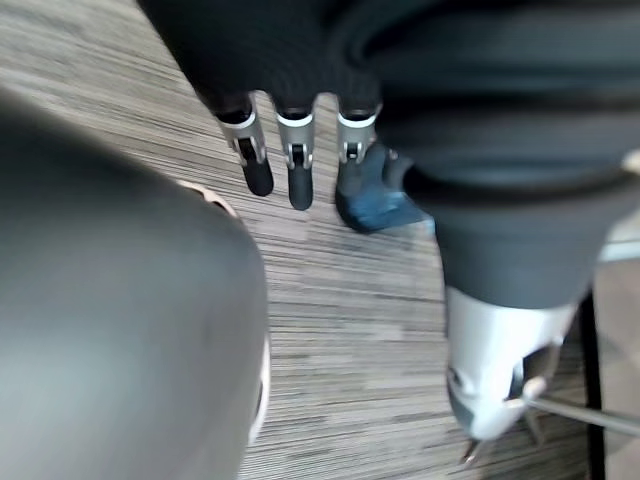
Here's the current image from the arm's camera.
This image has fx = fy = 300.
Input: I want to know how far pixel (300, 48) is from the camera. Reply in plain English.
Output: About 6.5 cm.
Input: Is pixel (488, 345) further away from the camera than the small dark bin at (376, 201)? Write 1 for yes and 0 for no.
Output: 0
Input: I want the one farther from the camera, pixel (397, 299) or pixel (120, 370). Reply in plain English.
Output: Pixel (397, 299), by depth.
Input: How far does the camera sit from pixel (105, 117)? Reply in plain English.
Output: Maybe 50.0 cm.
